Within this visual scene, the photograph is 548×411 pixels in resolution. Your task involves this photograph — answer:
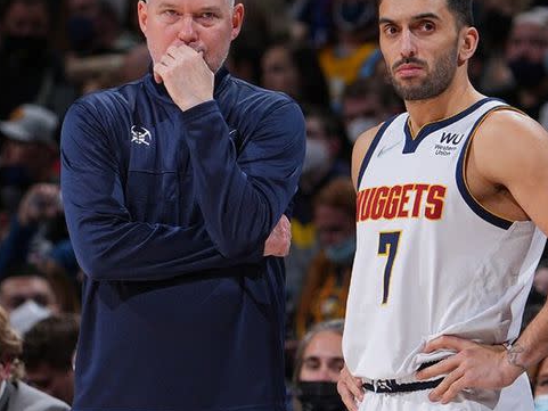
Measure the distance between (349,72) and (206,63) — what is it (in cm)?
1465

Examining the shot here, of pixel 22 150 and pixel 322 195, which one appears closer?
pixel 322 195

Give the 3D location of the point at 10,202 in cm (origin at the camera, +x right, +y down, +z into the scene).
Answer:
(-182, -2, 2173)

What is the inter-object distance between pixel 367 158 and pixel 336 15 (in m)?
14.5

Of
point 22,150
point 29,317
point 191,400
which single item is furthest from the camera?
point 22,150

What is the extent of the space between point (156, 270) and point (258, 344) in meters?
0.33

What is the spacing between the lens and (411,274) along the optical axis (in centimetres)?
825

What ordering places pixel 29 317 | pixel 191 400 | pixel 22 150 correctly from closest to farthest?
pixel 191 400 < pixel 29 317 < pixel 22 150

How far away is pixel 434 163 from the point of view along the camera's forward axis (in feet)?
27.4

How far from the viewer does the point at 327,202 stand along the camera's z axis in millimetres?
18169

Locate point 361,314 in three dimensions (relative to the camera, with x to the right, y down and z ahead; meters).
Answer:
(0.24, 0.30, 8.48)

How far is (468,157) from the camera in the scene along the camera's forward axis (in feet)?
27.1

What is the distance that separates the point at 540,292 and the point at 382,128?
6481 millimetres

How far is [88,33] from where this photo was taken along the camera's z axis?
83.7 feet

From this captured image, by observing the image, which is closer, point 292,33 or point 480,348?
point 480,348

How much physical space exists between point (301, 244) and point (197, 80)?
1086 centimetres

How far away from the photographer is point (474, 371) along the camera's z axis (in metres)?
8.01

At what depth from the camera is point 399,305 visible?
324 inches

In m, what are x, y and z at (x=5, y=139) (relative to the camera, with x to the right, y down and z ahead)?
(-1.98, -0.49, 23.14)

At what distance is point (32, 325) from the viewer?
15428mm

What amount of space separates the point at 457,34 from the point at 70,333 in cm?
570

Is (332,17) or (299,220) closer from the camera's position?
(299,220)

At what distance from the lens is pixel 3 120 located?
82.8ft
